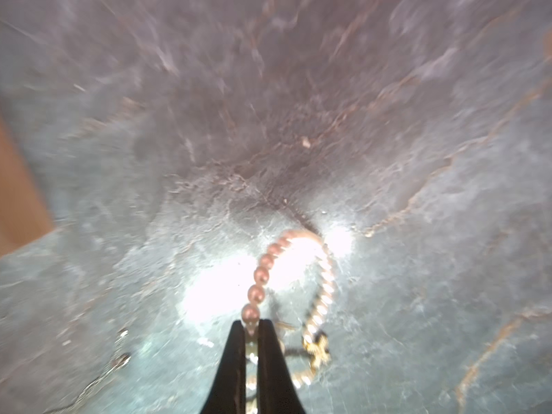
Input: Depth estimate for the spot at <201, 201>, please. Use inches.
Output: The depth is 5.2 inches.
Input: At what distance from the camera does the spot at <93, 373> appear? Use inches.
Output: Estimated at 6.2 inches.
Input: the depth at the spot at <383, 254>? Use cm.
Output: I'd estimate 15.2 centimeters.
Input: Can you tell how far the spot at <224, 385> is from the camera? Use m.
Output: Maybe 0.063 meters.
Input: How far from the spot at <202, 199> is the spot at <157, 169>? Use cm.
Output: Just about 3.0 centimeters.
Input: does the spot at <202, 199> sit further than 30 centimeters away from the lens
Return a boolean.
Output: False
